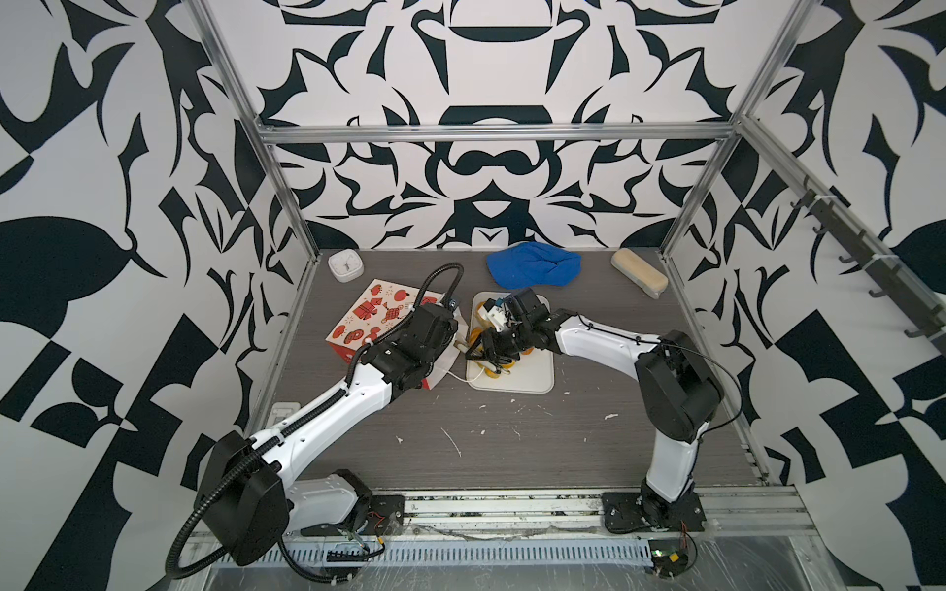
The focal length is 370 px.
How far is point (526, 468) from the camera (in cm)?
81.8
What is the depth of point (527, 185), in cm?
109.5
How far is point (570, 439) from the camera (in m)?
0.852
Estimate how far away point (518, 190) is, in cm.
111.3
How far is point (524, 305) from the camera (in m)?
0.743
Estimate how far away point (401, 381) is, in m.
0.561
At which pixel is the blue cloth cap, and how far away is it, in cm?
(530, 264), 113.9 cm
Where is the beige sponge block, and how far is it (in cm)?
(650, 279), 111.7 cm
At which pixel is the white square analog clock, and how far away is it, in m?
(347, 265), 1.149 m
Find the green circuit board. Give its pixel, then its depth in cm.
(666, 554), 71.8 cm
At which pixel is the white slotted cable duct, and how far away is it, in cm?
(576, 552), 71.4 cm
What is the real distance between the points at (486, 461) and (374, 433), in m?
0.262
